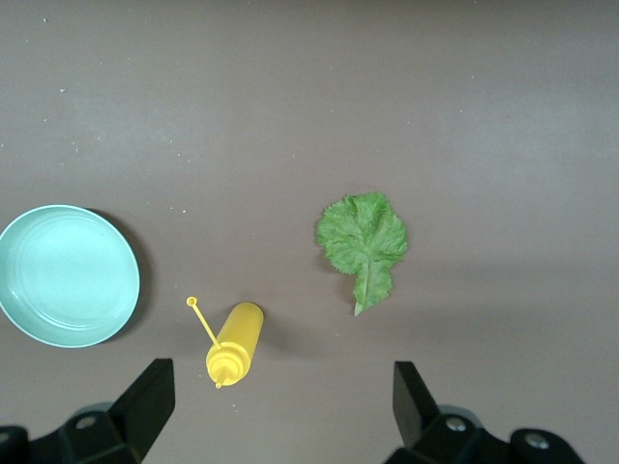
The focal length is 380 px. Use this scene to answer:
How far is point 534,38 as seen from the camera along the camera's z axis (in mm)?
489

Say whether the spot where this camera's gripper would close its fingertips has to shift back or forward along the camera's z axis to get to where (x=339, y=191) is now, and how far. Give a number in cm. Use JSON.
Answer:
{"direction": "forward", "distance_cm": 35.0}

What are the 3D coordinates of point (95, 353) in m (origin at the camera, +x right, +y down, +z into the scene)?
(-0.317, 0.175, 0.543)

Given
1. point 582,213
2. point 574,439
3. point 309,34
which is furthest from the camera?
point 574,439

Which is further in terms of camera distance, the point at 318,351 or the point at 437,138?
the point at 318,351

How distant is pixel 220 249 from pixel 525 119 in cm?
45.4

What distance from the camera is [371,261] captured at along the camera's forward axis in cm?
51.2

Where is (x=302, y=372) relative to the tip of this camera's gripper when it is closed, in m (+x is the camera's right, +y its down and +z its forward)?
(-0.003, 0.145, 0.384)

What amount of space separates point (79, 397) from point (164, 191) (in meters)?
0.337

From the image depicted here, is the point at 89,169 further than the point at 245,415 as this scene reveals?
No

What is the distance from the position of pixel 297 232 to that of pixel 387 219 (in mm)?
124

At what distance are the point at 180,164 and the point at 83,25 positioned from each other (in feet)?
0.707

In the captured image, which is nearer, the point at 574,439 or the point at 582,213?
the point at 582,213

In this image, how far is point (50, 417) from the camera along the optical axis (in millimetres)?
556

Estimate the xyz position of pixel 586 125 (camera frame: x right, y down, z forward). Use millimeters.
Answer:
(373, -147, 503)

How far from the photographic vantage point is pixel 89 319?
0.529 meters

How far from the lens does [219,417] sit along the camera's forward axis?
55.7 centimetres

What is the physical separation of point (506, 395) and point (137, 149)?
638 mm

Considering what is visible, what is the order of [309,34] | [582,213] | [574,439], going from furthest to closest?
[574,439]
[582,213]
[309,34]

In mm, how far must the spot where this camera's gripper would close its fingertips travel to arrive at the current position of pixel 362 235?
361

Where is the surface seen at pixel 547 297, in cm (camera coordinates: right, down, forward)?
(34.0, 9.2, 53.5)

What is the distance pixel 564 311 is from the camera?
1.764 feet

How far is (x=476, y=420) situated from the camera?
1.835 ft

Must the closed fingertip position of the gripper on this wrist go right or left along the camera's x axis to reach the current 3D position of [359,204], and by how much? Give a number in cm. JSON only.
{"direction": "right", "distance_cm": 7.5}

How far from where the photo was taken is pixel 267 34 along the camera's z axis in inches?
19.12

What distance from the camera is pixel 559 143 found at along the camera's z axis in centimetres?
50.6

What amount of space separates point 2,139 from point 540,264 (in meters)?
0.763
